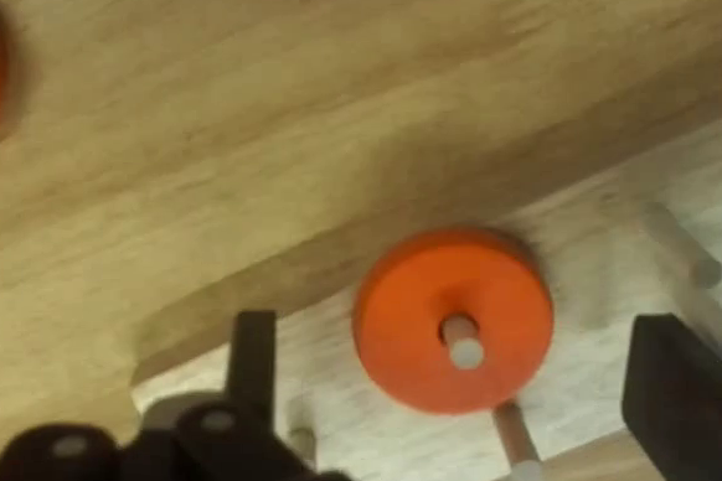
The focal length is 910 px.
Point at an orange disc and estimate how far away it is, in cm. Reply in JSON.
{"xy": [417, 362], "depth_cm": 17.6}
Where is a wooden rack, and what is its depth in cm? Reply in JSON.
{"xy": [406, 469], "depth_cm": 19.4}
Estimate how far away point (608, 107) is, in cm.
17.5
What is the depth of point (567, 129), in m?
0.177
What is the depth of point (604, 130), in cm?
17.6
